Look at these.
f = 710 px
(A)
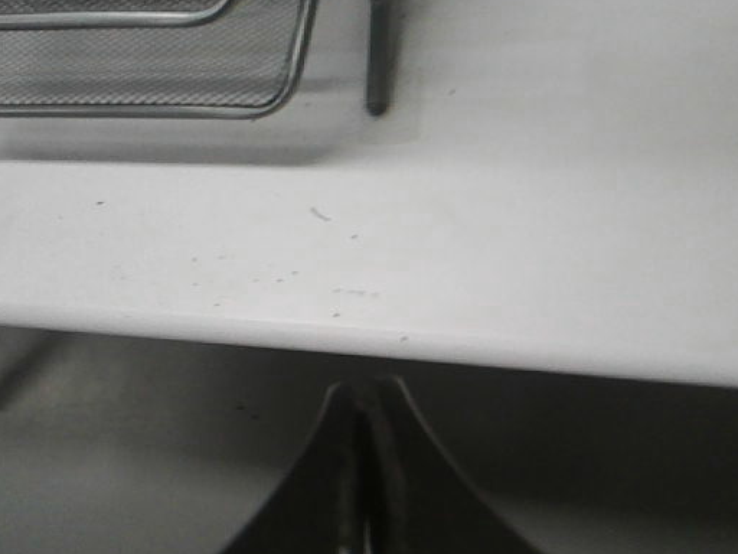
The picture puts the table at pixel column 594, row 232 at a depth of 11.8 inches.
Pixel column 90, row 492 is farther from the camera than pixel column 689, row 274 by 34.9 inches.
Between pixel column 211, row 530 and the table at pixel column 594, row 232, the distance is 37.7 inches.
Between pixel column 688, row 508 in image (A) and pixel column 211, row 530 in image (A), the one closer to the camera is pixel column 688, row 508 in image (A).
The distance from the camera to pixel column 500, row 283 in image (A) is 11.9 inches.
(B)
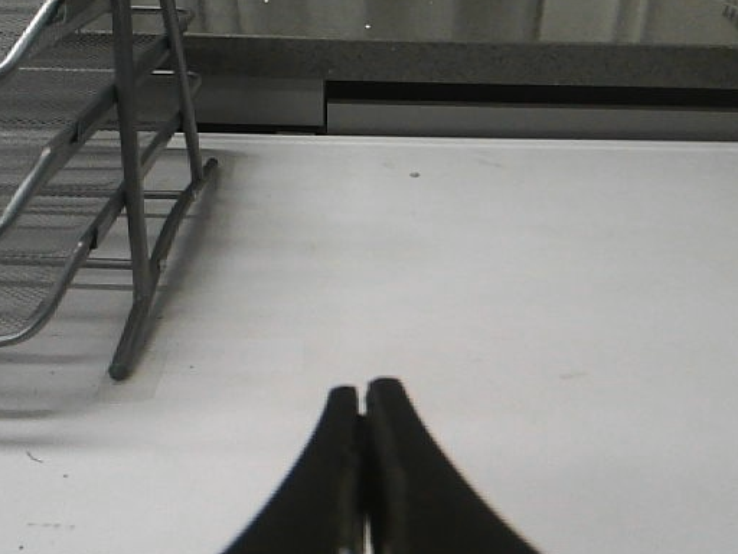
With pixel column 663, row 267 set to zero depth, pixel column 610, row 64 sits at 5.8 inches.
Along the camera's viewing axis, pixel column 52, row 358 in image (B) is 15.5 inches out.
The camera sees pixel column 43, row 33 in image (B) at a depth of 12.0 inches.
